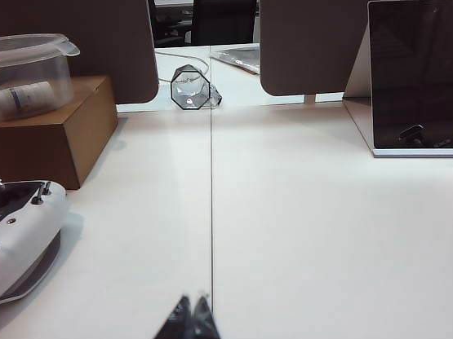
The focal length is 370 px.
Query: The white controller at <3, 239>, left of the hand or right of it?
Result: left
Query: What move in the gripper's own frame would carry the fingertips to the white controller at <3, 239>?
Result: left 17.6 centimeters, down 12.1 centimeters, forward 16.8 centimeters
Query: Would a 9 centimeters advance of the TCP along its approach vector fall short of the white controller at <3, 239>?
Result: yes
